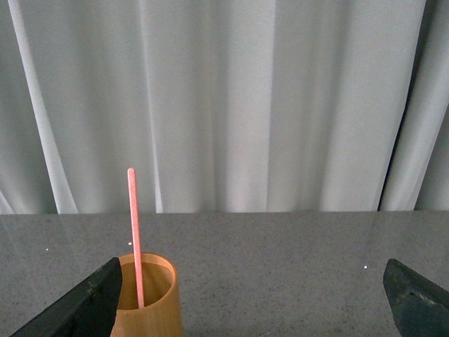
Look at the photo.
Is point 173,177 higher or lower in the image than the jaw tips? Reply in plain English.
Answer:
Point 173,177 is higher in the image.
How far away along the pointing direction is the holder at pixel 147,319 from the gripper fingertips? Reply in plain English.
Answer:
Along the tool axis, the holder at pixel 147,319 sits beyond the tool tip by 0.108 meters.
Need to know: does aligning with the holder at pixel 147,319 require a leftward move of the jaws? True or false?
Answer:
true
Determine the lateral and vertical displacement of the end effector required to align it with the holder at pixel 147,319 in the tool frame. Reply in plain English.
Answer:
To center the holder at pixel 147,319 on the tool axis, the gripper moves 0.072 meters to the left and 0.160 meters down.
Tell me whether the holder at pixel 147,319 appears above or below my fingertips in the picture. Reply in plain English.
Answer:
The holder at pixel 147,319 appears below the fingertips in the picture.
